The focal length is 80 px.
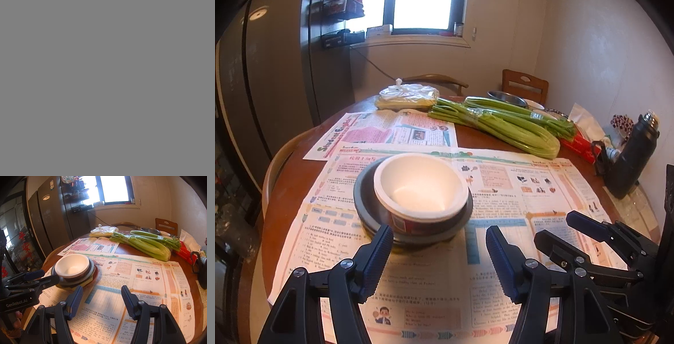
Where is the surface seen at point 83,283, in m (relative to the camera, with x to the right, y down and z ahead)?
(-0.055, 0.049, 0.217)

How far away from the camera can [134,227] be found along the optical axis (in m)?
1.149

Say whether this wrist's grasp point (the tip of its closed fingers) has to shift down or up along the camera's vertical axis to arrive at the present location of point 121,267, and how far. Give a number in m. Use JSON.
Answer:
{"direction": "up", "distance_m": 0.031}

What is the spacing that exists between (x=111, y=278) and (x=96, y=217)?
1368 millimetres

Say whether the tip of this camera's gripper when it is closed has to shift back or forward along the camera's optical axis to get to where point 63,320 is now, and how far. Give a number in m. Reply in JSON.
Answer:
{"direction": "back", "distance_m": 0.078}

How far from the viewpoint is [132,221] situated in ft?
3.714

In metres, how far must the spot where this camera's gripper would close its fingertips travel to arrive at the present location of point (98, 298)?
0.106

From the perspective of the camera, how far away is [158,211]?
32.73 inches

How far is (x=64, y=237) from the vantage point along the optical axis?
0.924m

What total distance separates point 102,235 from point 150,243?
356mm

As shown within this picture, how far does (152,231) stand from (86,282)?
621 millimetres

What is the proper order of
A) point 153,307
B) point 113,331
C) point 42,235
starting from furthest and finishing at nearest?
1. point 42,235
2. point 113,331
3. point 153,307

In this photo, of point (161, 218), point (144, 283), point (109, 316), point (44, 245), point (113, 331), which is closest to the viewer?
point (113, 331)

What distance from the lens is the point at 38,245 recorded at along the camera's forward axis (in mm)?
1245

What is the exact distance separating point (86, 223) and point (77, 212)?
1.178ft

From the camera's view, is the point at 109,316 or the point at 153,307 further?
the point at 109,316

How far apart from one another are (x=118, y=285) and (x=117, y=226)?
1280mm

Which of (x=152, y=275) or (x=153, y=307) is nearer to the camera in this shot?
(x=153, y=307)

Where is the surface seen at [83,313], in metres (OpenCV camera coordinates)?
(-0.053, 0.128, 0.185)

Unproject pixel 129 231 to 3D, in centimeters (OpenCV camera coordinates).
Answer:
(25.9, -32.9, 66.9)

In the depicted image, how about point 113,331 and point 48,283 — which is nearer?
point 48,283

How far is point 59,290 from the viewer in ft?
0.841

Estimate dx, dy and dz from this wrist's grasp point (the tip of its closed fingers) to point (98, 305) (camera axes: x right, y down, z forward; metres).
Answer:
(-0.012, 0.070, 0.072)

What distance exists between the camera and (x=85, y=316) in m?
0.179

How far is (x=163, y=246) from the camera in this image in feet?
0.907

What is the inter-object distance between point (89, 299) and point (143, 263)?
0.254m

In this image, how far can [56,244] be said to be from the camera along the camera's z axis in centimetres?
106.3
